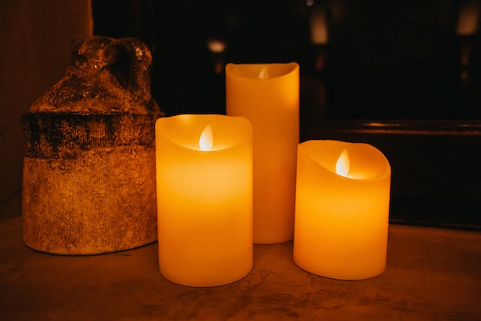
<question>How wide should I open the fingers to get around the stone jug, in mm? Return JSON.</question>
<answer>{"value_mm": 122}</answer>
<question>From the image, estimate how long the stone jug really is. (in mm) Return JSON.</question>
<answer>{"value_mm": 203}</answer>
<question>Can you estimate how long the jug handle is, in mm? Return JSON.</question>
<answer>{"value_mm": 75}</answer>
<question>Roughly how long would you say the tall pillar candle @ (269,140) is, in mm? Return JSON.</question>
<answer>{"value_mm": 173}</answer>
